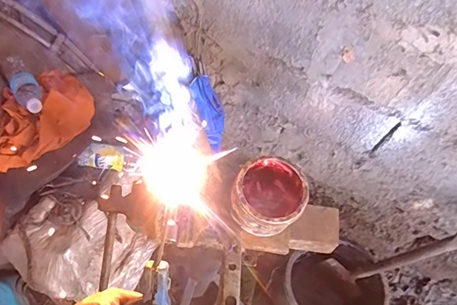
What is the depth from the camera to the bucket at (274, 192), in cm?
59.7
